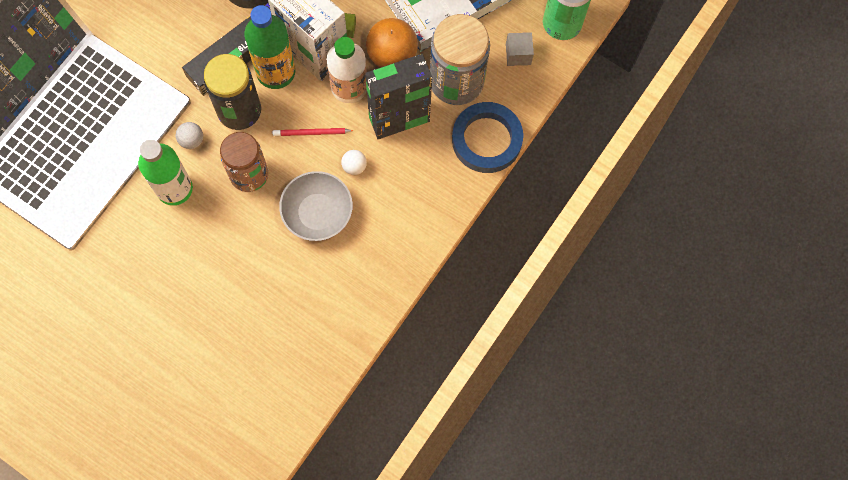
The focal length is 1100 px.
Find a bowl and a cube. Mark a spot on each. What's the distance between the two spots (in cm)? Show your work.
Bowl: pixel (315, 206), depth ≈ 171.7 cm
Cube: pixel (519, 49), depth ≈ 176.0 cm
Gap across the image ≈ 41.0 cm
Depth gap = 176.0 - 171.7 = 4.3 cm
Distance = sqrt(gap across the image^2 + depth gap^2) = sqrt(41.0^2 + 4.3^2) = 41.2 cm
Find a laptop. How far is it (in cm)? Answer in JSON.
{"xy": [71, 118], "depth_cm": 174.2}
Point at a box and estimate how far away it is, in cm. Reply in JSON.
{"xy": [311, 30], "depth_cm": 164.1}
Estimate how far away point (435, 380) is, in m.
2.361
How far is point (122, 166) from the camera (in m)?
1.721
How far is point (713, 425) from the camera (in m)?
2.344
